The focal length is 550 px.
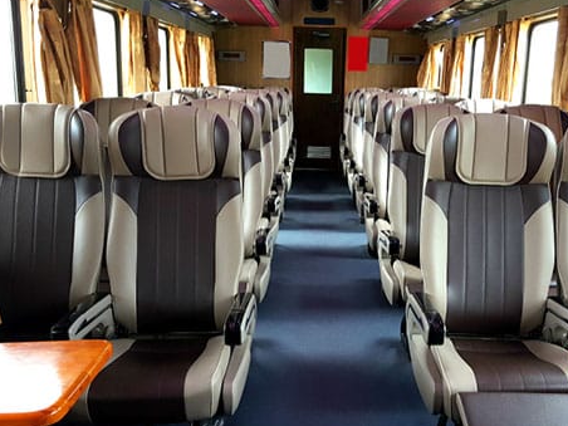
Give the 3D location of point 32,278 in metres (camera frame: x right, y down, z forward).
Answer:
(-1.03, 0.27, 2.38)

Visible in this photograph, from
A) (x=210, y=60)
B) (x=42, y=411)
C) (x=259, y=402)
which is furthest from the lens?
(x=210, y=60)

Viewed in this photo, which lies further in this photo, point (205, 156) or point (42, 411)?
point (205, 156)

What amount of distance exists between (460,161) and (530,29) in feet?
14.1

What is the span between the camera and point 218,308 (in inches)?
88.1

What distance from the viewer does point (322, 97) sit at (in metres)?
10.1

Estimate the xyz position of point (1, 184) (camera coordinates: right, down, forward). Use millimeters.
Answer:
(-1151, -119, 2382)

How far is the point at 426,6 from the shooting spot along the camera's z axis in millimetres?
6471

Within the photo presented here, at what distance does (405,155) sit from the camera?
320 cm

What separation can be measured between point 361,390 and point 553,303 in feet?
3.52

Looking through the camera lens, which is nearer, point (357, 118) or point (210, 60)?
point (357, 118)

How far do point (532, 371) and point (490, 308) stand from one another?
322 millimetres

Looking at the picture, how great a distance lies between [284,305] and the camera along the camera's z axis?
3.83 metres

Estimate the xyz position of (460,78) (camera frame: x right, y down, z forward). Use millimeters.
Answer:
(2642, -2014, 8014)

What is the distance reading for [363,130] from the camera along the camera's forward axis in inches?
216

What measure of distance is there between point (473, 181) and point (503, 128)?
0.81ft

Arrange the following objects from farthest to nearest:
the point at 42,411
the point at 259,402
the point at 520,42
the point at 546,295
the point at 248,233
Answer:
the point at 520,42 > the point at 248,233 > the point at 259,402 > the point at 546,295 > the point at 42,411

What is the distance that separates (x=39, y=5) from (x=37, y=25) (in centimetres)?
13

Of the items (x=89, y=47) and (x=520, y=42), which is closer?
(x=89, y=47)

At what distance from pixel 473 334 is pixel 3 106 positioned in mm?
2161

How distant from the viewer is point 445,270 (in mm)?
2170

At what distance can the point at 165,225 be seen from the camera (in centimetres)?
230

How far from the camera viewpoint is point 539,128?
2174mm
